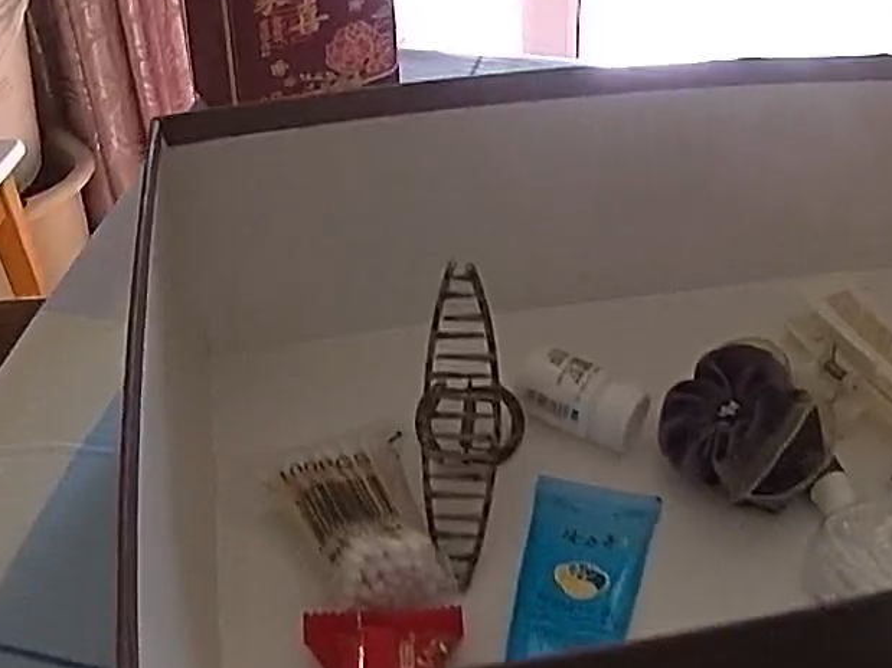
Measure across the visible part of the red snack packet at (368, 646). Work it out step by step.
Actual span: about 4.8 cm
Endpoints: (311, 649), (457, 643)
Span in pixels = sqrt((457 - 311)^2 + (649 - 643)^2) = 146 px
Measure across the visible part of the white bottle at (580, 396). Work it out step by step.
Actual span: about 5.1 cm
Endpoints: (521, 367), (641, 427)
Span in pixels = sqrt((641 - 521)^2 + (427 - 367)^2) = 134 px
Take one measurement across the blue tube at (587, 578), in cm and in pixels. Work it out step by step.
Actual span: about 4.0 cm
Endpoints: (521, 565), (637, 588)
Span in pixels = sqrt((637 - 521)^2 + (588 - 565)^2) = 118 px
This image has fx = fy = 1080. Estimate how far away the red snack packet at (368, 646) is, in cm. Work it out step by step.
Distance = focal length * actual span / span in pixels = 1080 * 4.8 / 146 = 35.5 cm
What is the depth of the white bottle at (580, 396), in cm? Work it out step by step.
Distance = focal length * actual span / span in pixels = 1080 * 5.1 / 134 = 41.1 cm
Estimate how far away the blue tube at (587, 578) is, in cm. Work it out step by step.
Distance = focal length * actual span / span in pixels = 1080 * 4.0 / 118 = 36.6 cm
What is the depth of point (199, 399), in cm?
39.9
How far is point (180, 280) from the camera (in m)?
0.396
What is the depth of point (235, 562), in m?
0.379
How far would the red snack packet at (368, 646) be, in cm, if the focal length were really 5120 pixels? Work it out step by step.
Distance = focal length * actual span / span in pixels = 5120 * 4.8 / 146 = 168.3 cm
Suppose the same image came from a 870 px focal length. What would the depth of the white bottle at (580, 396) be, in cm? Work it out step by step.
Distance = focal length * actual span / span in pixels = 870 * 5.1 / 134 = 33.1 cm
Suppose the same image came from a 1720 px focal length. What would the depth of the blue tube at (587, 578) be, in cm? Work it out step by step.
Distance = focal length * actual span / span in pixels = 1720 * 4.0 / 118 = 58.3 cm
